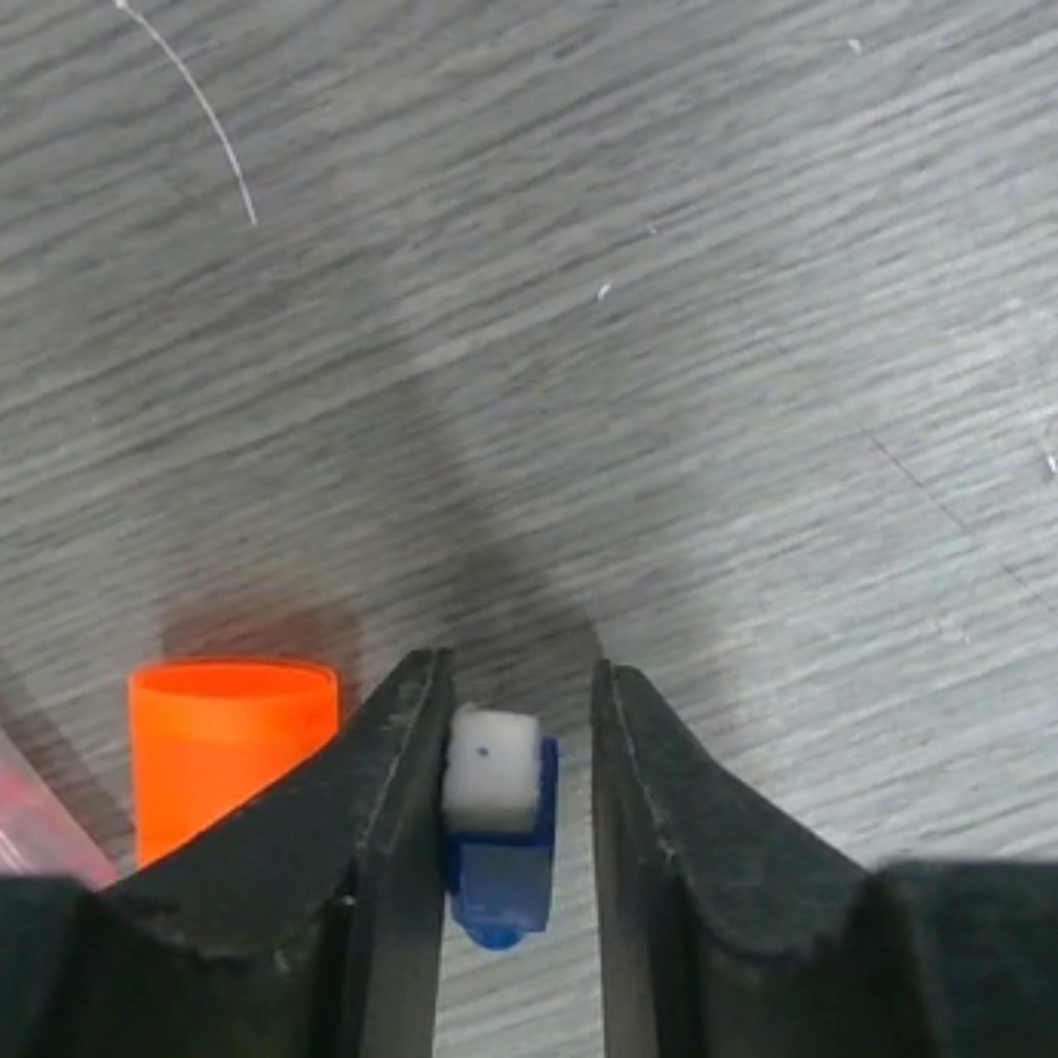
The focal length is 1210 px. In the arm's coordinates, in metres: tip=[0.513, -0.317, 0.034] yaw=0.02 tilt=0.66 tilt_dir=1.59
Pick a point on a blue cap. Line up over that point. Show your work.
Blue cap: at (495, 872)
Spot straight below the gripper: (516, 678)
Offset right in the picture ≈ -0.002 m
Offset up in the picture ≈ -0.014 m
Picture right, in the arm's axes = (cos(yaw), sin(yaw)) = (cos(0.02), sin(0.02)) = (1.000, 0.020)
Picture up, in the arm's axes = (-sin(yaw), cos(yaw)) = (-0.020, 1.000)
Move = offset right · picture right + offset up · picture up = -0.002 · (1.000, 0.020) + (-0.014) · (-0.020, 1.000) = (-0.002, -0.014) m
New position = tip + move = (0.513, -0.317) + (-0.002, -0.014) = (0.511, -0.331) m
Length of the move = √((-0.002)² + (-0.014)²) = 0.014 m
Lined up before the move (within 0.02 m)? 0.014 < 0.02, so yes
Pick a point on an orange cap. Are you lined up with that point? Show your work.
Orange cap: at (222, 728)
Spot straight below the gripper: (516, 678)
Offset right in the picture ≈ -0.035 m
Offset up in the picture ≈ -0.004 m
Picture right, in the arm's axes = (cos(yaw), sin(yaw)) = (cos(0.02), sin(0.02)) = (1.000, 0.020)
Picture up, in the arm's axes = (-sin(yaw), cos(yaw)) = (-0.020, 1.000)
Move = offset right · picture right + offset up · picture up = -0.035 · (1.000, 0.020) + (-0.004) · (-0.020, 1.000) = (-0.035, -0.005) m
New position = tip + move = (0.513, -0.317) + (-0.035, -0.005) = (0.478, -0.322) m
Length of the move = √((-0.035)² + (-0.005)²) = 0.035 m
Lined up (within 0.02 m)? 0.035 ≥ 0.02, so no
